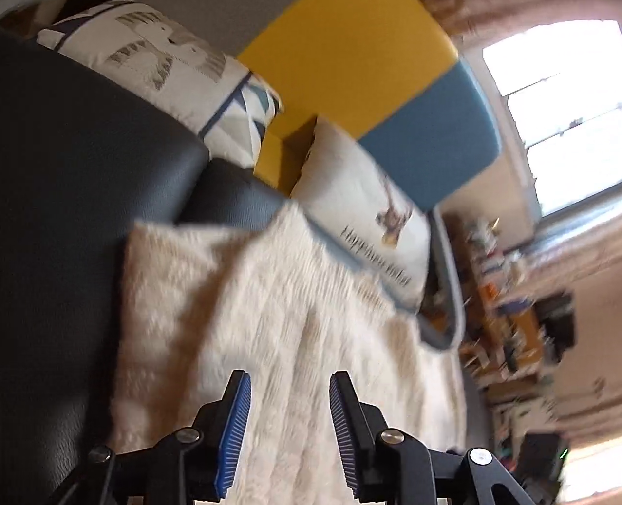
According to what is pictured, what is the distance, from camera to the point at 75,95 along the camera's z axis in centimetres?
16.0

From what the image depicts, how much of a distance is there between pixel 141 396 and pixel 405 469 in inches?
4.49

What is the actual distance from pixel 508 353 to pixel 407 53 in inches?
66.62

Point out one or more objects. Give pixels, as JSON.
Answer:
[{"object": "bright window", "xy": [583, 113]}]

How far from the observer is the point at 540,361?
162.3 centimetres

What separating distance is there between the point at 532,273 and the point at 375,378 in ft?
5.162

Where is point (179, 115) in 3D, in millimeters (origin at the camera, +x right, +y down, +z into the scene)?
(-199, -224, 405)

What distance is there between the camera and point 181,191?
211mm

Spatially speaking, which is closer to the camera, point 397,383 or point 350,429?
point 350,429

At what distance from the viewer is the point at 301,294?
211 mm

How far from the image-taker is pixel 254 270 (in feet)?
0.597

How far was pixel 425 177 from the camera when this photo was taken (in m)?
0.866

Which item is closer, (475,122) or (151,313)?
(151,313)

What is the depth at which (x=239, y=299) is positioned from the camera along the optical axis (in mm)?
162

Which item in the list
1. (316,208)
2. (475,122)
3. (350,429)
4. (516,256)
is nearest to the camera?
(350,429)

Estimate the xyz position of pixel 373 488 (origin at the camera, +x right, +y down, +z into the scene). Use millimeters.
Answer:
(17, 59, 58)

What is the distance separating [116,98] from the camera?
0.191m

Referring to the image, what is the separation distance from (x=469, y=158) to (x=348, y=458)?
3.198ft
